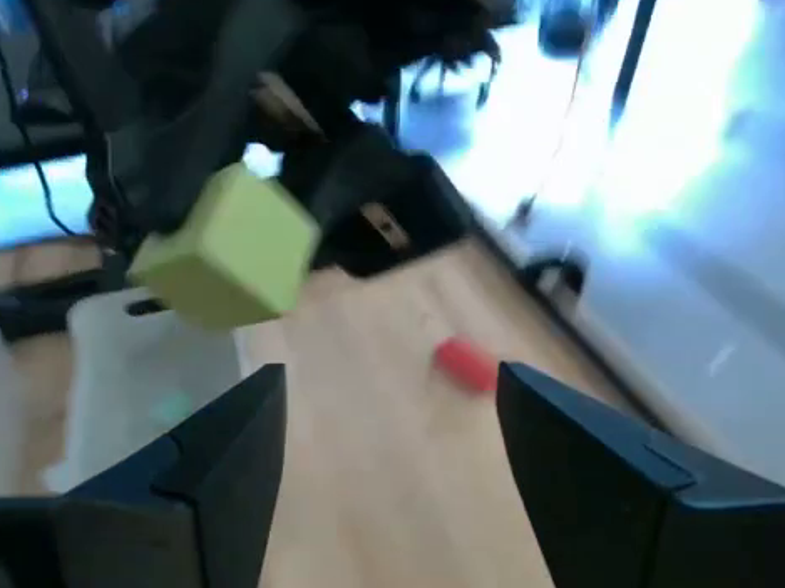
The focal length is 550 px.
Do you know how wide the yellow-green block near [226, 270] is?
Best guess: 4.1 cm.
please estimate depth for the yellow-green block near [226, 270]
Approximately 12.6 cm.
